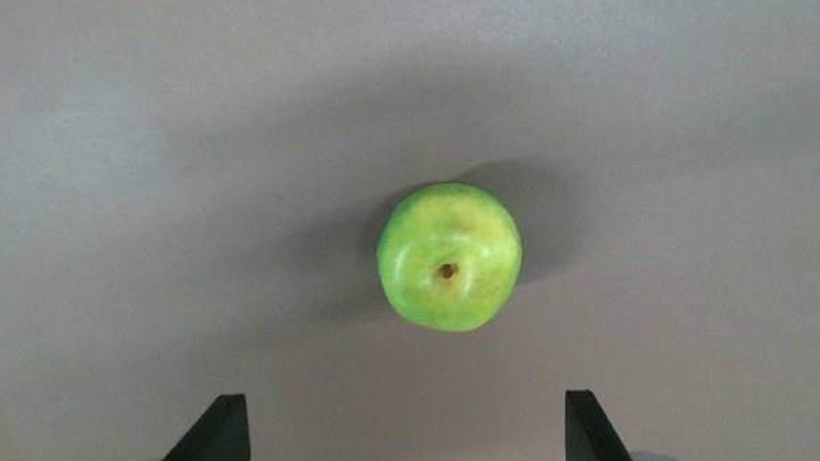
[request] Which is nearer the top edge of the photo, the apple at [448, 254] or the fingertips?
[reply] the apple at [448, 254]
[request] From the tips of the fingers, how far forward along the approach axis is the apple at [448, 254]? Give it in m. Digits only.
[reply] 0.12
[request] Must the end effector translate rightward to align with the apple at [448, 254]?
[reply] yes
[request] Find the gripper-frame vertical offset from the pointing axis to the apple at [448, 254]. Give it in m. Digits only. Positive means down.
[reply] -0.02
